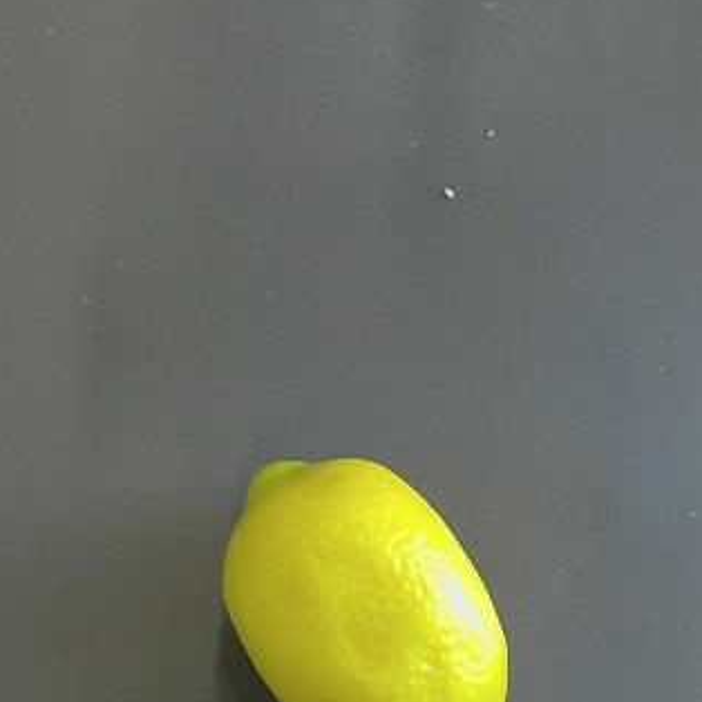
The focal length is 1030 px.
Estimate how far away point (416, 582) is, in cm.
24.7
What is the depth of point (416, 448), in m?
0.312
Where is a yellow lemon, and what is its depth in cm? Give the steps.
Pixel: (358, 600)
Endpoints: (271, 687), (466, 556)
Apparent span = sqrt((466 - 271)^2 + (687 - 556)^2) = 235 px
True span: about 5.7 cm
Distance = focal length * true span / apparent span = 1030 * 5.7 / 235 = 25.0 cm
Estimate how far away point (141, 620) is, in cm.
30.4
